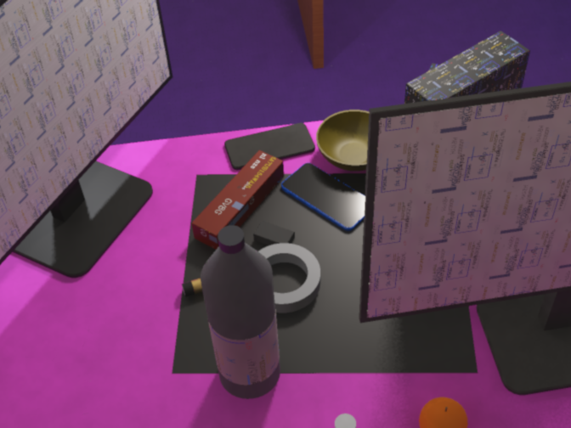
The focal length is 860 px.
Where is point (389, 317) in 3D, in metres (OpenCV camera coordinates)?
(0.137, 0.136, 1.129)

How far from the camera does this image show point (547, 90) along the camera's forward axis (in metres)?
0.85

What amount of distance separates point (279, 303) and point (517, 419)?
0.37 metres

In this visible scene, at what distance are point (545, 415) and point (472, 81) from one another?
46.8cm

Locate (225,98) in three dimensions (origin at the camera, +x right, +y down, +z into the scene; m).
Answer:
(-0.176, -0.341, 2.532)

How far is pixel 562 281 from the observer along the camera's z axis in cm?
112.8

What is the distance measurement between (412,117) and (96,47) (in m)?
0.63

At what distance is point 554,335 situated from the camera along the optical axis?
1.24 meters

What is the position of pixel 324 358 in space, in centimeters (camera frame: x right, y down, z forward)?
(5.6, 20.9, 123.7)

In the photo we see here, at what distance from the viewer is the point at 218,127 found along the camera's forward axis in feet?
8.05

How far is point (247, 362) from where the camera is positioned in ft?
3.69

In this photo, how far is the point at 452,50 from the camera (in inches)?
103.73

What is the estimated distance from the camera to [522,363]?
1208mm

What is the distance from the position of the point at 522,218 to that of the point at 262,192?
52.2 cm

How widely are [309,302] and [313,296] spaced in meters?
0.01

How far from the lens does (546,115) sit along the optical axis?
0.88 m

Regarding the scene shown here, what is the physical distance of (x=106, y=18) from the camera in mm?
1301
